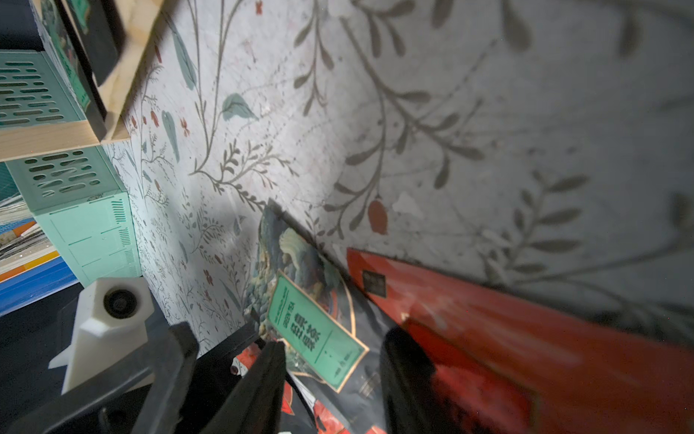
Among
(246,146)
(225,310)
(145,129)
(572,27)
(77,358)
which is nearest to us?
(572,27)

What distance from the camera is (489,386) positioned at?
74mm

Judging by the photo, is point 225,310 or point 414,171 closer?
point 414,171

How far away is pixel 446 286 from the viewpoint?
0.073 m

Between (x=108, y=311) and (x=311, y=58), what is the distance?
20.3cm

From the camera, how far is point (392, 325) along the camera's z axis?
0.298 ft

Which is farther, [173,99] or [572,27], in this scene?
[173,99]

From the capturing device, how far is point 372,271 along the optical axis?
0.090m

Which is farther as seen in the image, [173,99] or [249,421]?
[173,99]

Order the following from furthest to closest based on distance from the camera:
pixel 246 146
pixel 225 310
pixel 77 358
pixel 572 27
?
pixel 225 310
pixel 77 358
pixel 246 146
pixel 572 27

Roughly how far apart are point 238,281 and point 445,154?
168mm

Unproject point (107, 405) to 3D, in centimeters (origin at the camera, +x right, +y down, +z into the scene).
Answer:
(-11.3, 8.3, 11.4)

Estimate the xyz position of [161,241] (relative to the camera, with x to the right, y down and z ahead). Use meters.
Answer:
(-0.232, 0.029, 0.302)

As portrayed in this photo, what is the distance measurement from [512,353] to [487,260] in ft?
0.076

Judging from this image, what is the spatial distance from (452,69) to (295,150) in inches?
2.31

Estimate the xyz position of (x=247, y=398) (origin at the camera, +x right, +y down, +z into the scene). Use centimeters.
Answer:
(-2.6, 4.4, 6.5)

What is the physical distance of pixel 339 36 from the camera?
0.068 meters

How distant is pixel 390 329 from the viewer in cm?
9.1

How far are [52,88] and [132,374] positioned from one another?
0.481 m

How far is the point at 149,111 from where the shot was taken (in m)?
0.175

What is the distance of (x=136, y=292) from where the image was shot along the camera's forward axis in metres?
0.183

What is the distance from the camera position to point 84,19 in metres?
0.110

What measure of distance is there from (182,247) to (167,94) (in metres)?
0.151
